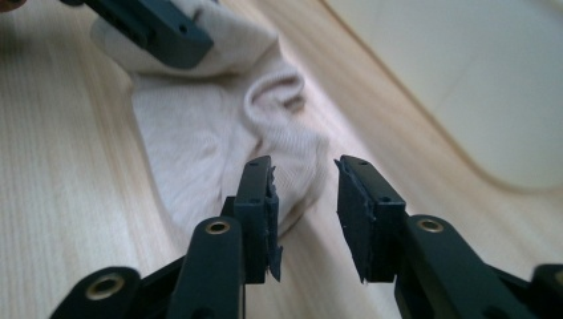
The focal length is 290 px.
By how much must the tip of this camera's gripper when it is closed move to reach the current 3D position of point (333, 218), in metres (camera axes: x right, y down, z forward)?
(0.014, 0.019, 0.014)

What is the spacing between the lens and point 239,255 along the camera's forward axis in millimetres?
57

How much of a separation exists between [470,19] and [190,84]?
129 mm

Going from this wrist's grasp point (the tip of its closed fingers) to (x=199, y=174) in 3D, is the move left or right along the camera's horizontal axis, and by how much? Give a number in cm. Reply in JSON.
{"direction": "left", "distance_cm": 4.3}

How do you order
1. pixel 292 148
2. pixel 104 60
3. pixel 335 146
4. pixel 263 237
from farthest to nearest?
pixel 104 60 → pixel 335 146 → pixel 292 148 → pixel 263 237

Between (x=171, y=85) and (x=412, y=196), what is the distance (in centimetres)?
13.3

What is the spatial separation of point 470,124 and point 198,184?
0.406ft

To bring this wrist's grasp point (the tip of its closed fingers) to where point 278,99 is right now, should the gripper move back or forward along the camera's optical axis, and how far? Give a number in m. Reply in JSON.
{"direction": "forward", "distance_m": 0.034}

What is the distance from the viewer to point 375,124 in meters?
0.15

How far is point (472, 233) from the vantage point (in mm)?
126

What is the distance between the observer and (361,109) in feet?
0.52

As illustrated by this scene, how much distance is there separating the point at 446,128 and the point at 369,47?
0.07 meters

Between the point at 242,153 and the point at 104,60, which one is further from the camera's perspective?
the point at 104,60

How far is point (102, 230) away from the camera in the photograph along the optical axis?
4.94 inches

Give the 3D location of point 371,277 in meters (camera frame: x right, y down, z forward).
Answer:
(0.024, 0.031, 0.076)

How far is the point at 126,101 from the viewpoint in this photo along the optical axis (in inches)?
6.31

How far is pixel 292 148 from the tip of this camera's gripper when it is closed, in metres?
0.01

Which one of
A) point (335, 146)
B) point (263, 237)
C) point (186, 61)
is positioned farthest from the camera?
point (335, 146)

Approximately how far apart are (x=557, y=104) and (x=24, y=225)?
0.21 metres

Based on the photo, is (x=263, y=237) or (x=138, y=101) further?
(x=138, y=101)

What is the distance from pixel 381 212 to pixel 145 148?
0.378 ft

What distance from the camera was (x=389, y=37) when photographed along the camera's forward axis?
0.15 meters

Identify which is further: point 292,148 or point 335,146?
point 335,146

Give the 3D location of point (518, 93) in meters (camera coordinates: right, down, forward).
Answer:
(0.088, -0.024, 0.106)

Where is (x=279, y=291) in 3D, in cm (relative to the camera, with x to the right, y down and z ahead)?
(-0.1, 5.3, 11.5)

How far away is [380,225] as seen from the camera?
0.07 m

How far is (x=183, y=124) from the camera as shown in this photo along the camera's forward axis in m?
0.14
